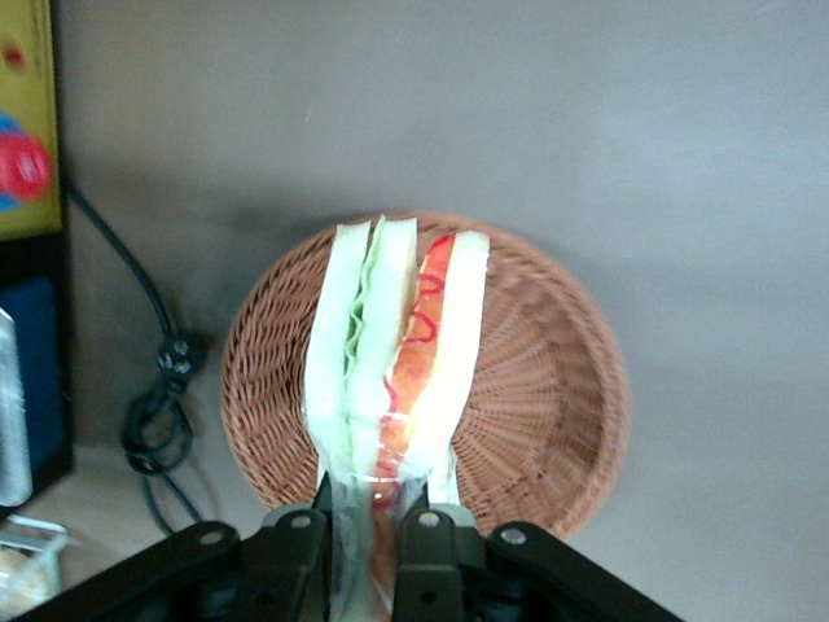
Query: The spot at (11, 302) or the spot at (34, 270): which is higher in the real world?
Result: spot at (11, 302)
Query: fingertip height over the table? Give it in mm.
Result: 235
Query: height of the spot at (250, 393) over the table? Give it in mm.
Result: 41
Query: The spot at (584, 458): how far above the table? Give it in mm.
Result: 44
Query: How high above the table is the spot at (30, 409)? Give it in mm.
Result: 60
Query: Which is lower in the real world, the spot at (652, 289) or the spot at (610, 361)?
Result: spot at (652, 289)
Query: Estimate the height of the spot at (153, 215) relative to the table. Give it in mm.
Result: 0
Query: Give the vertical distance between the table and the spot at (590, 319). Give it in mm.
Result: 57
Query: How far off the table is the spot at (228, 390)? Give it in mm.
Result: 50
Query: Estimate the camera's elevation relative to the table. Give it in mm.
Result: 374
